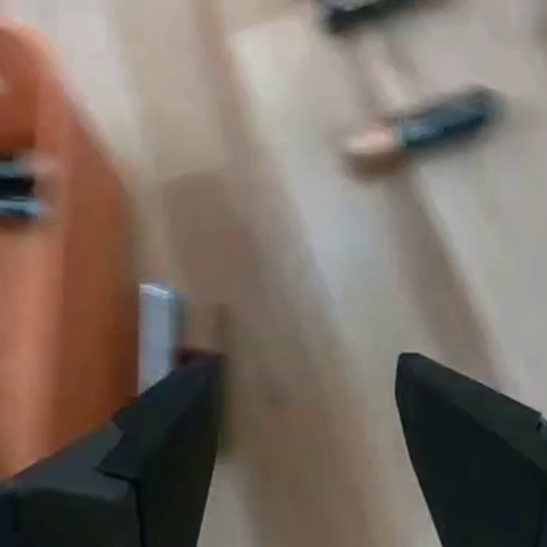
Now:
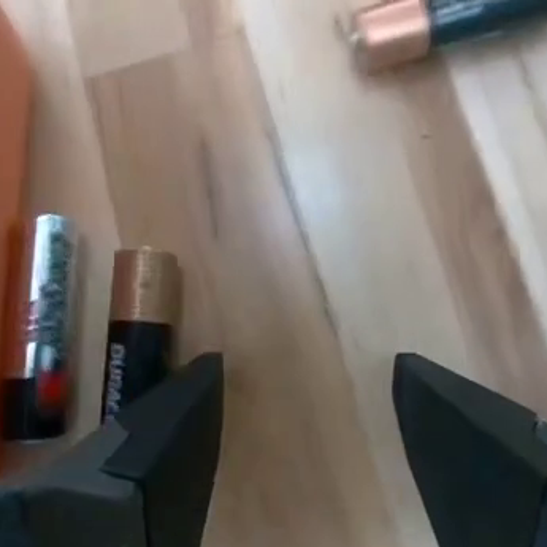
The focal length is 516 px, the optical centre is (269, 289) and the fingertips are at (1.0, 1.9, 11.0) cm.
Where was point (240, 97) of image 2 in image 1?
[271, 196]
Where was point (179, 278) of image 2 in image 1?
[229, 320]
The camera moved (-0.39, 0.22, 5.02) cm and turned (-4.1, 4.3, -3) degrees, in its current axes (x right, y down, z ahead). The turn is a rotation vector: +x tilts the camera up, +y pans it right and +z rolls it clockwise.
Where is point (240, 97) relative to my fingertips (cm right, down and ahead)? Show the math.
Same point in image 1: (271, 196)
Lens distortion: small
With the camera's turn undone = (271, 196) rotated by (4.1, -4.3, 3) degrees = (238, 156)
Shift in y = 156 - 97 = 59 px
Pixels from centre = 156 - 289 = -133 px
Depth = (focal length × move down - pixels from centre × move ahead) / shift = (516 × 0.22 - (-133) × 5.02) / 59 = (113.52 - (-667.66)) / 59 = 781.18 / 59 = 13.2 cm
Right of the camera = (x - centre x) × depth / focal length = (240 - 269) × 13.2 / 516 = -0.7 cm
Down from the camera = (y - centre y) × depth / focal length = (97 - 289) × 13.2 / 516 = -4.9 cm
From the fingertips = (right, down, depth) - fingertips = (-0.7, -4.9, 13.2) - (1.0, 1.9, 11.0) = (-1.7, -6.8, 2.2) cm
Between the fingers? no
